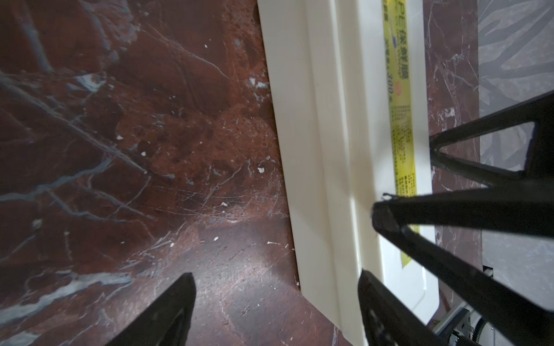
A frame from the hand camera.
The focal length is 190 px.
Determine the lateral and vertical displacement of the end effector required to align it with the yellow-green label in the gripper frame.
Right 7.1 centimeters, then up 11.1 centimeters.

